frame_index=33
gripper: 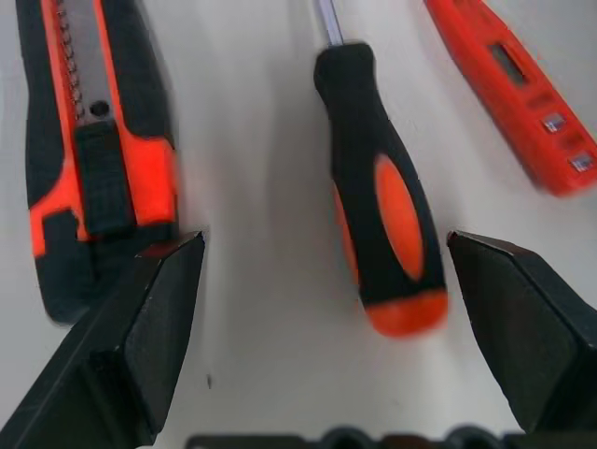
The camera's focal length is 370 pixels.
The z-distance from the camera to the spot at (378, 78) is 119 mm.
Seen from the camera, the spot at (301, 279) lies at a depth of 102 mm.
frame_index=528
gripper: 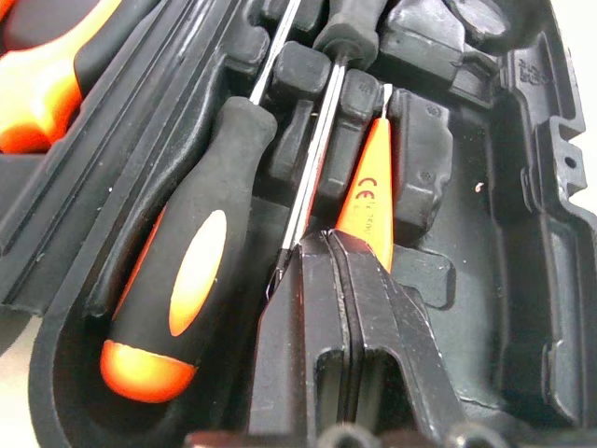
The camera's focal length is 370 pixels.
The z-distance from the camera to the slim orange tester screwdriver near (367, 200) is 110 mm.
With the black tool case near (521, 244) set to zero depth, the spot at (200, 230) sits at -41 mm.
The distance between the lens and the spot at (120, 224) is 84 mm.
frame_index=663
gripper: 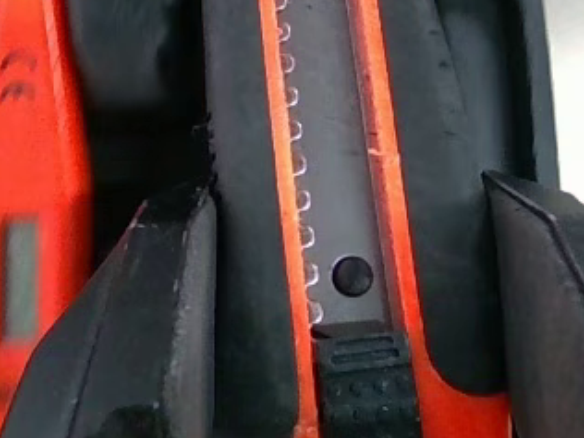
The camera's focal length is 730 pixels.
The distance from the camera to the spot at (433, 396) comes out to 82 mm.
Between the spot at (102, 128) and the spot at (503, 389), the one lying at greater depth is the spot at (102, 128).
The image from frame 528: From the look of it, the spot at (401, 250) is 125 mm from the camera.
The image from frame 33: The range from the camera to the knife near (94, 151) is 96 mm.
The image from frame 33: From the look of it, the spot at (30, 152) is 96 mm from the camera.
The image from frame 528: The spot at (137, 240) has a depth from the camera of 87 mm.
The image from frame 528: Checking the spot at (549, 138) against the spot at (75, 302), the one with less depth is the spot at (75, 302).
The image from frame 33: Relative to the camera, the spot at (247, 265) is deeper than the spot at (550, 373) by 41 mm.
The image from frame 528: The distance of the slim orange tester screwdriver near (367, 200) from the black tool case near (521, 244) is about 63 mm.
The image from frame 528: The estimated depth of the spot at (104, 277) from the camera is 81 mm.
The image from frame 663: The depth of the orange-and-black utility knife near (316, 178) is 90 mm.
